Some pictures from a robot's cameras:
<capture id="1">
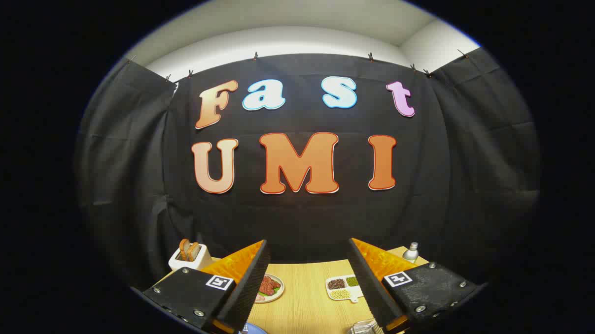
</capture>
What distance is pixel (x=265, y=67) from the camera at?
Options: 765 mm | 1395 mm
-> 765 mm
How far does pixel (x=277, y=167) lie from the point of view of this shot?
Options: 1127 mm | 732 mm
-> 732 mm
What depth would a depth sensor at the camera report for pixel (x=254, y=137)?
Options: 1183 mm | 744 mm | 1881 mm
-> 744 mm
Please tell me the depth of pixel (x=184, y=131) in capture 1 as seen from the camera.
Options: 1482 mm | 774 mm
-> 774 mm
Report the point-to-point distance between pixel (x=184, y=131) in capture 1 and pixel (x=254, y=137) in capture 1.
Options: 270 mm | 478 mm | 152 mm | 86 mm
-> 478 mm
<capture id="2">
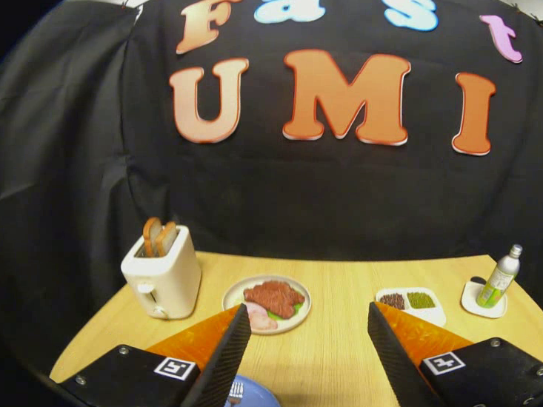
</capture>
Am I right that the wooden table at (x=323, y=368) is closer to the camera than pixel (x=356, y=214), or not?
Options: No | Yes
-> Yes
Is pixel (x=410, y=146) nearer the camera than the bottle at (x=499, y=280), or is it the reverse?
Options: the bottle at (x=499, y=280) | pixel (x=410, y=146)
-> the bottle at (x=499, y=280)
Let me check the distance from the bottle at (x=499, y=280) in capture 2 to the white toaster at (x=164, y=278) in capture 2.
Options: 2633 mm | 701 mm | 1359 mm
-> 701 mm
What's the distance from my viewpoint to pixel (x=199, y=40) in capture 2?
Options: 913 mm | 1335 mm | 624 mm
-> 624 mm
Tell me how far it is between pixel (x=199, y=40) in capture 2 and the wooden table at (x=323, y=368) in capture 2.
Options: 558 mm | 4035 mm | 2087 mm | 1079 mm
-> 1079 mm
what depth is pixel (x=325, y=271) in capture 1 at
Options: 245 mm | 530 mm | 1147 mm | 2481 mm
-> 530 mm
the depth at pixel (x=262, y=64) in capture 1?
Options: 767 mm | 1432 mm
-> 767 mm
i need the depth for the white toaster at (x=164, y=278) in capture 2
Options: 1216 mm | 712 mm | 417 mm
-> 417 mm
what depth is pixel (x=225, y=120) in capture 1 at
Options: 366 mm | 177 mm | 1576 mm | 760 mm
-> 760 mm
